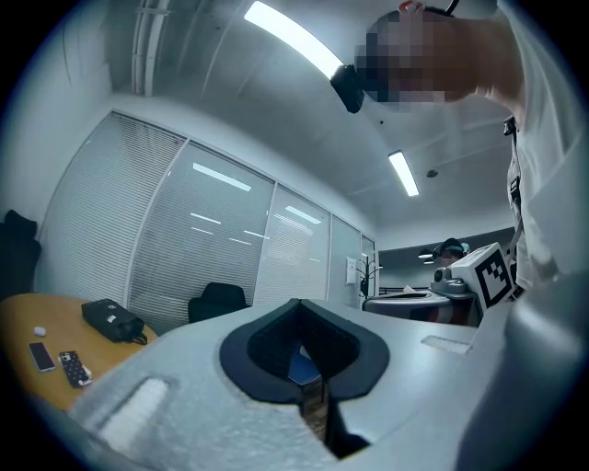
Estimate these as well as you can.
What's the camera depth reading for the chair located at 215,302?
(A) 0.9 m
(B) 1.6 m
(A) 0.9 m
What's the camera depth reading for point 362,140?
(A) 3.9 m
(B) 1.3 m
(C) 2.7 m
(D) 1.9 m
(D) 1.9 m
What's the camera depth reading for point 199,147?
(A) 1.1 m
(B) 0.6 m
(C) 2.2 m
(A) 1.1 m
